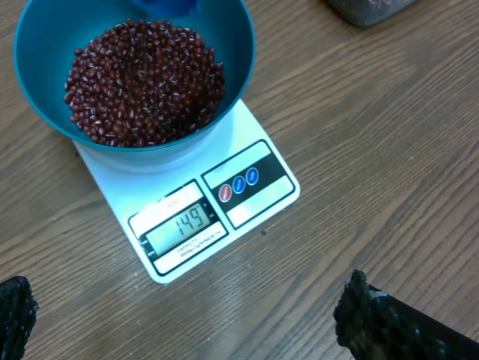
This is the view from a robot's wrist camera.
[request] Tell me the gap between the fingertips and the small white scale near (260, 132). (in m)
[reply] ~0.225m.
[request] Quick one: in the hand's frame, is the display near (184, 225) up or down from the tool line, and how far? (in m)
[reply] Down by 0.082m.
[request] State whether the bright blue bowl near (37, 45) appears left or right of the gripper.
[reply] Left.
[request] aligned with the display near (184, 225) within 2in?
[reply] No.
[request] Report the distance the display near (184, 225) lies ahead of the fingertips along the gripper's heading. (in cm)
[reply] ~15.9cm.
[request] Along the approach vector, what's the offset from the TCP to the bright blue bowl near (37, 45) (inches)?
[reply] ~7.4in.
